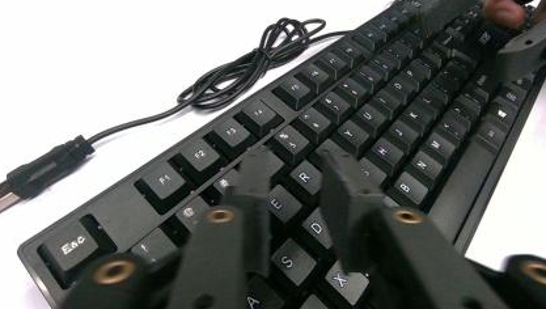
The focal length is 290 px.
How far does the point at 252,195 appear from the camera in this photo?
7.2cm

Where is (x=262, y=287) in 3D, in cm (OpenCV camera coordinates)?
(-0.4, 4.8, 10.2)

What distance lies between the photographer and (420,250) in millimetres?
57

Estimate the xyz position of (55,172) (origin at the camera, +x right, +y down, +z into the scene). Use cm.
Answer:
(-9.9, 0.8, 12.7)

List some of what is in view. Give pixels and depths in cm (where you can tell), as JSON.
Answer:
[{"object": "loose USB plug", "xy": [38, 173], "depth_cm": 12.3}, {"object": "cable", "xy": [249, 60]}]

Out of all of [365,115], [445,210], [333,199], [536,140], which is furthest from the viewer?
[536,140]

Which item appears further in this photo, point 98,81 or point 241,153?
point 98,81

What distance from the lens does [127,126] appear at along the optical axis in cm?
14.5

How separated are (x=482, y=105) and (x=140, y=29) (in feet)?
0.790

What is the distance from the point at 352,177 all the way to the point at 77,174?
0.130 m

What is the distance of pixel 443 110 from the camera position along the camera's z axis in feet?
0.591

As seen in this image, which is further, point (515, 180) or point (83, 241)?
point (515, 180)

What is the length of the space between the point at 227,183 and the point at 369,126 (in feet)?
0.278

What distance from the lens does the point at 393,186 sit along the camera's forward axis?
0.136 m

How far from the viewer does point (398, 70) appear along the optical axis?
0.193 meters

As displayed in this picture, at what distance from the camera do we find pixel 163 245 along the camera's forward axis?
104 millimetres

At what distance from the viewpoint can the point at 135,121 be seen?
0.147 metres

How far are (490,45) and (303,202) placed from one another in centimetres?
22.6
